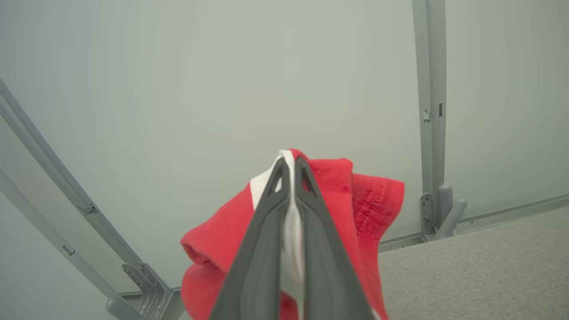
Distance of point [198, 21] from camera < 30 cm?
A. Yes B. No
B. No
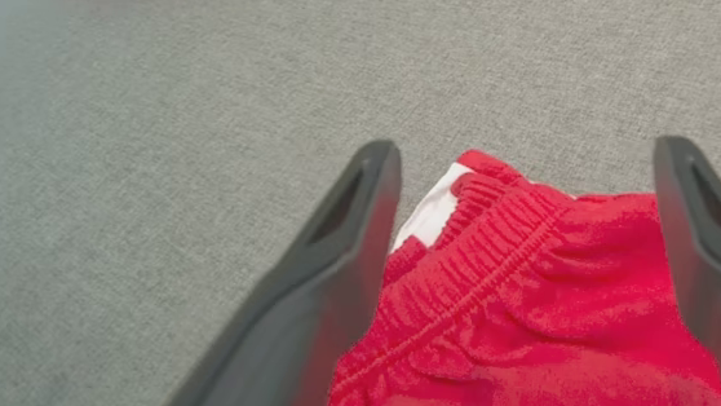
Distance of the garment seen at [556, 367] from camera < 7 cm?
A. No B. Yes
A. No
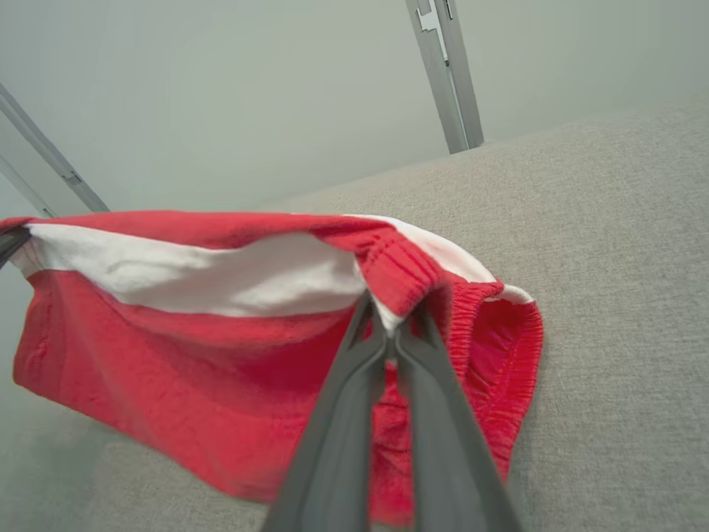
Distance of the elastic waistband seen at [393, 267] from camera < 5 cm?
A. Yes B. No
B. No
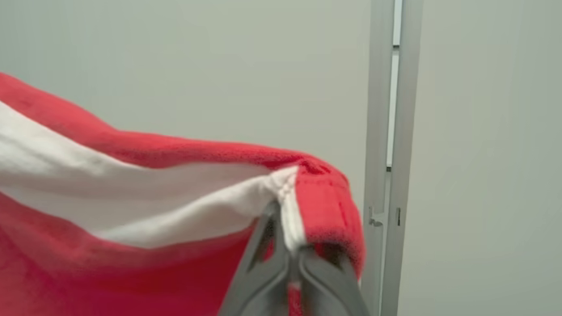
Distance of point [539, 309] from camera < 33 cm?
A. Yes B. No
B. No
